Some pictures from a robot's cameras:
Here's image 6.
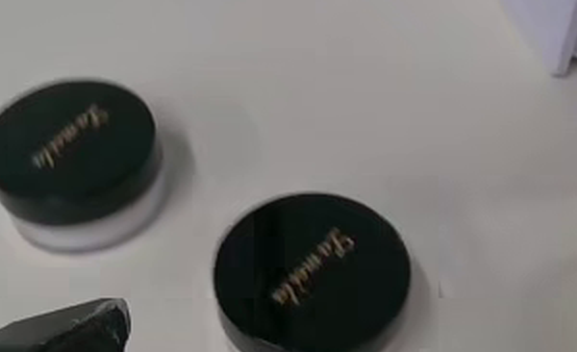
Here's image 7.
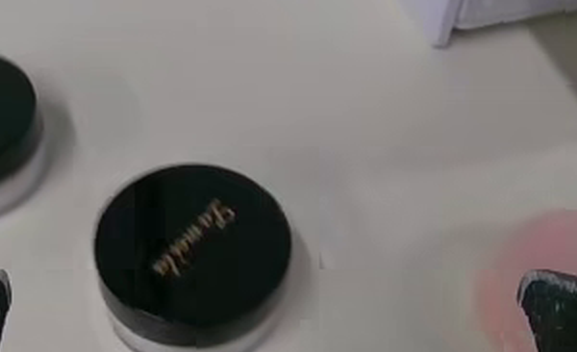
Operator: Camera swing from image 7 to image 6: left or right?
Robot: left
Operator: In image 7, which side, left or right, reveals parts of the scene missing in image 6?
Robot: right
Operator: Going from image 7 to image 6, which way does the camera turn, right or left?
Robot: left
